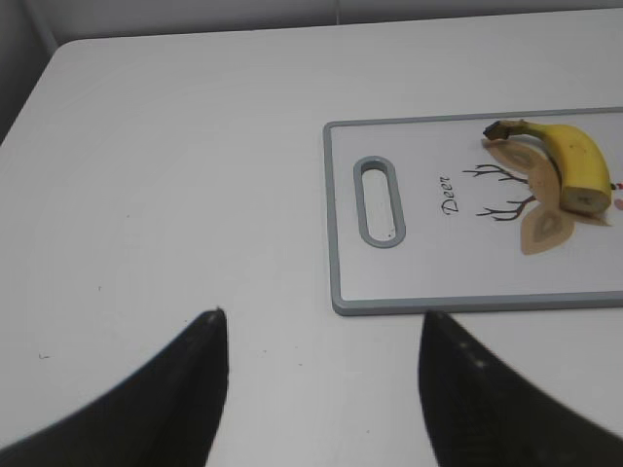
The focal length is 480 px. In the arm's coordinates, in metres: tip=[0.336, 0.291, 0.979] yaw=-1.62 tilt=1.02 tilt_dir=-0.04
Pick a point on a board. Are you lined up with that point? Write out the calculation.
Board: pixel (420, 253)
Going straight down, the gripper lands: below the picture
Gap right in the picture: about 0.080 m
Gap up in the picture: about 0.175 m
Picture right, in the arm's axes = (cos(yaw), sin(yaw)) = (cos(-1.62), sin(-1.62)) = (-0.049, -0.999)
Picture up, in the arm's axes = (-sin(yaw), cos(yaw)) = (0.999, -0.049)
Move = gap right * picture right + gap up * picture up = 0.080 * (-0.049, -0.999) + 0.175 * (0.999, -0.049) = (0.171, -0.088) m
Target = tip + move = (0.336, 0.291) + (0.171, -0.088) = (0.507, 0.203) m
Distance to move = sqrt(0.171^2 + (-0.088)^2) = 0.192 m
Lined up (within 0.02 m)? 0.192 >= 0.02, so no
